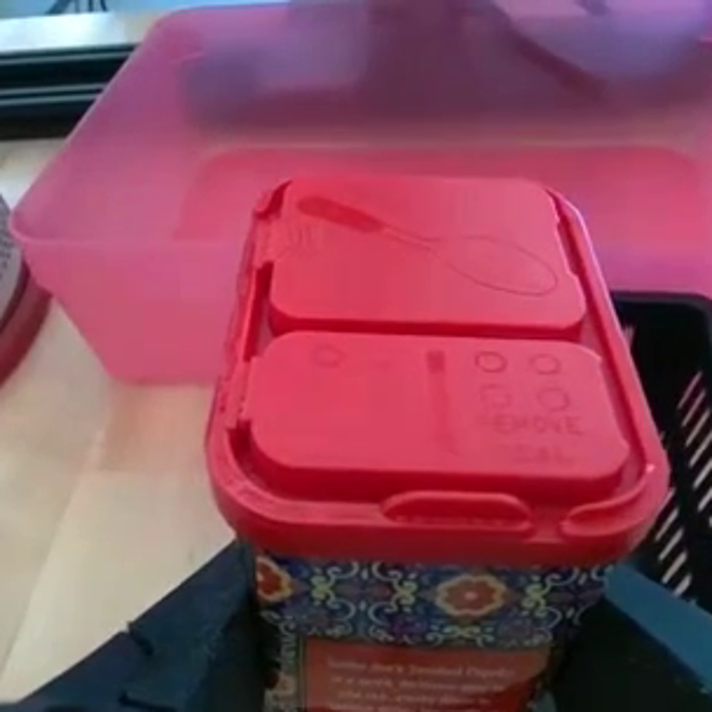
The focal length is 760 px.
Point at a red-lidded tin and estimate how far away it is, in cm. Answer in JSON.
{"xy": [436, 453], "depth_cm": 6.8}
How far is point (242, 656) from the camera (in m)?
0.080
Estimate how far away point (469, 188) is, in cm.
9.4
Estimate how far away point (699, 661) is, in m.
0.068
